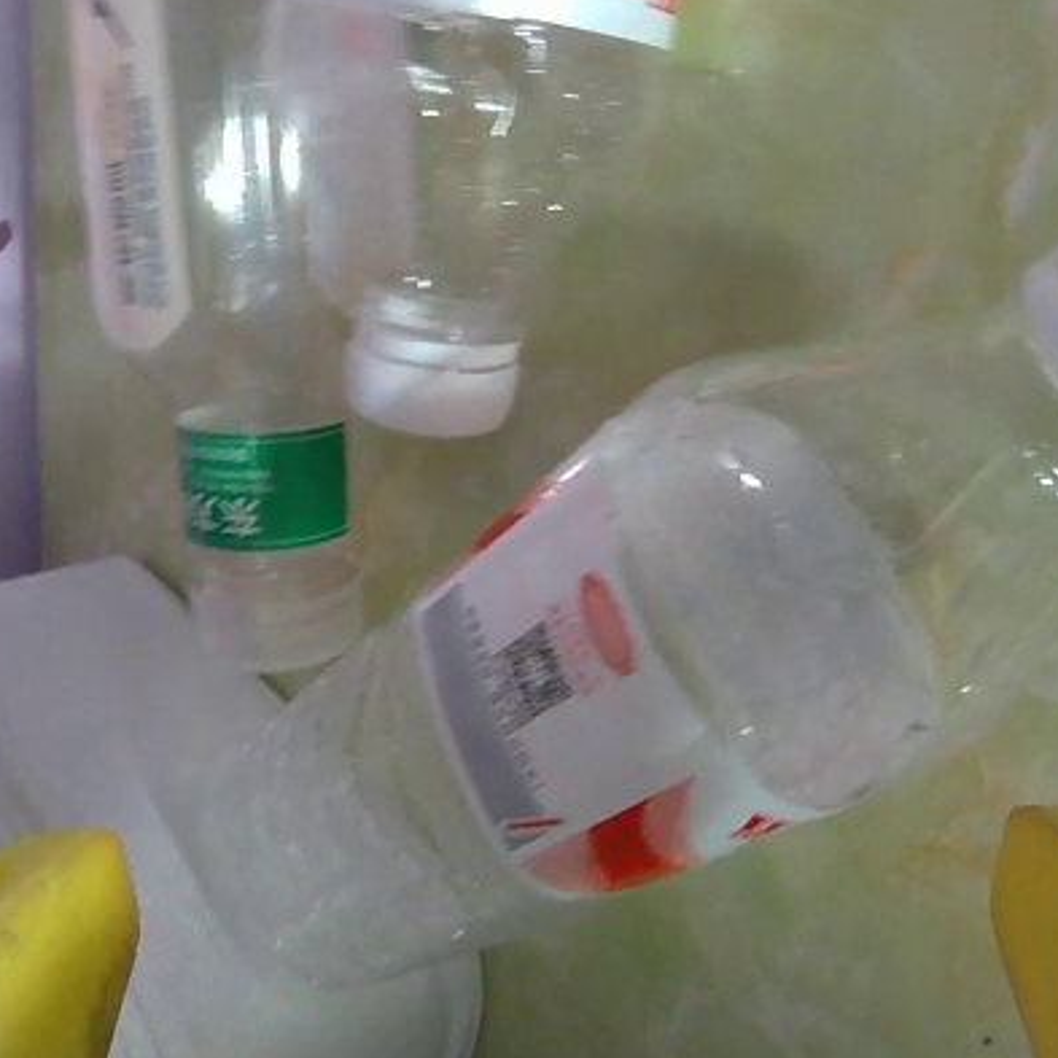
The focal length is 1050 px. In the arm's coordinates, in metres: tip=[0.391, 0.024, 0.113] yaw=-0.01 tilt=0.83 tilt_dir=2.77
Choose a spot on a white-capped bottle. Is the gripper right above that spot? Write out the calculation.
White-capped bottle: at (779, 588)
Where the gripper would land: (833, 720)
Gap right in the image ≈ -0.007 m
Gap up in the image ≈ 0.015 m
Image right, in the arm's axes = (cos(yaw), sin(yaw)) = (cos(-0.01), sin(-0.01)) = (1.000, -0.010)
Image up, in the arm's axes = (-sin(yaw), cos(yaw)) = (0.010, 1.000)
Move = gap right · image right + gap up · image up = -0.007 · (1.000, -0.010) + 0.015 · (0.010, 1.000) = (-0.007, 0.015) m
Target = tip + move = (0.391, 0.024) + (-0.007, 0.015) = (0.384, 0.039) m
Length of the move = √((-0.007)² + 0.015²) = 0.017 m
Lined up (within 0.02 m)? 0.017 < 0.02, so yes
